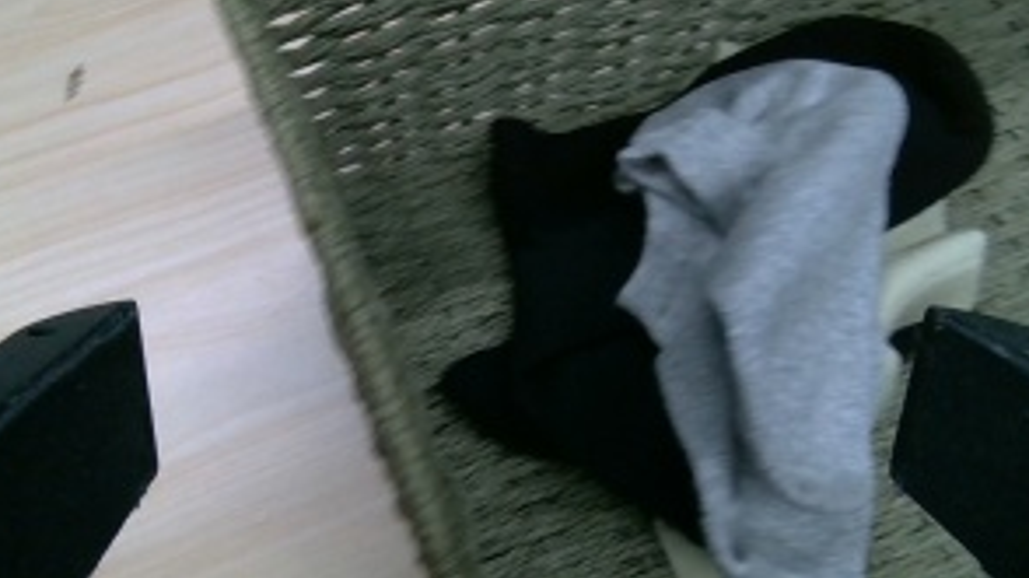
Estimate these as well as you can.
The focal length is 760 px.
From the image, the width of the soft grey cotton sock near (x=757, y=162) is estimated at 6.1 centimetres.
The camera sees the soft grey cotton sock near (x=757, y=162) at a depth of 20.6 centimetres.
The woven basket near (x=425, y=22) sits 19.9 centimetres from the camera.
